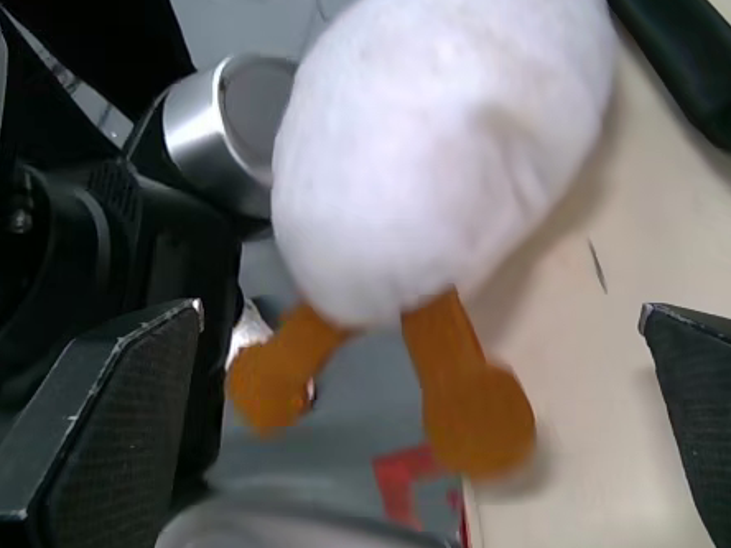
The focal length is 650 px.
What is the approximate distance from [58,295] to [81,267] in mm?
14

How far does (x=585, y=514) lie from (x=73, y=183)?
0.223 m

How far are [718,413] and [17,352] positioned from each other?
0.688ft

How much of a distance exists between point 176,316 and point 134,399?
0.065ft

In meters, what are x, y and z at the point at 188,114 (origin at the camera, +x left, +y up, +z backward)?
(0.088, 0.080, -0.323)

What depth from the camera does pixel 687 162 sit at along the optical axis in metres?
0.146

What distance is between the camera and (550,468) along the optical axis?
12.8cm

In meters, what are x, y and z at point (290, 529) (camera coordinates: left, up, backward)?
(0.032, -0.110, -0.281)

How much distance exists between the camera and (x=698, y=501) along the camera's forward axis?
9.2 centimetres

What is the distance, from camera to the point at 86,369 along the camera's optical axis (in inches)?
2.81

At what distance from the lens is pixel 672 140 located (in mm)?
150

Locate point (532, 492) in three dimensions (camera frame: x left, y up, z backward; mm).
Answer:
(-33, -43, -128)

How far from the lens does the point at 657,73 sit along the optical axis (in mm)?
158

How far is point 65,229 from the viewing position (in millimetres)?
224

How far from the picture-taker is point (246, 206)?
338mm

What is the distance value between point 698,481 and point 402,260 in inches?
2.42

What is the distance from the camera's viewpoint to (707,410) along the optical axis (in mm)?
85

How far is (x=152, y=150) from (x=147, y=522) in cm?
27.4
